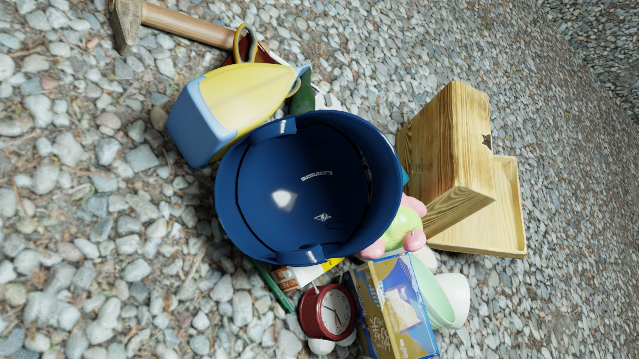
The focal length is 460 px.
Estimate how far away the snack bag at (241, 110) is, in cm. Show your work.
Edge pixels: (190, 166), (310, 65)
Physical size ≈ 25.0 cm
Size in pixels = √((310 − 190)² + (166 − 65)²) = 157 px
Distance = focal length × physical size / size in pixels = 460 × 25.0 / 157 = 73.2 cm
